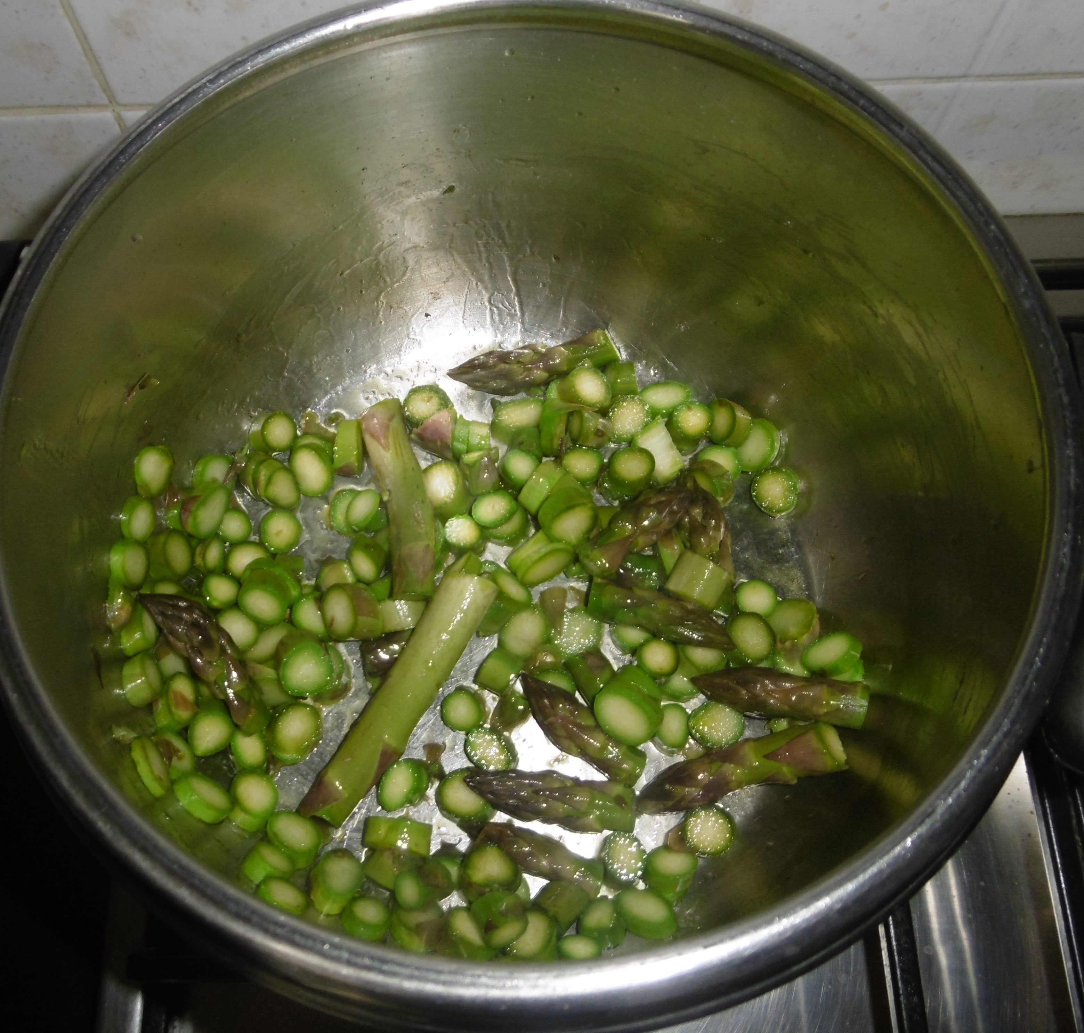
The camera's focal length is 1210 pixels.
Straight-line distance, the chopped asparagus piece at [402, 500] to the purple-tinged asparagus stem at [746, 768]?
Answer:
10.6 centimetres
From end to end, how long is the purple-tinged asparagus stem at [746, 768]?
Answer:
4.9 centimetres
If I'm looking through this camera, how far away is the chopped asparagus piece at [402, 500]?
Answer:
30.4 centimetres
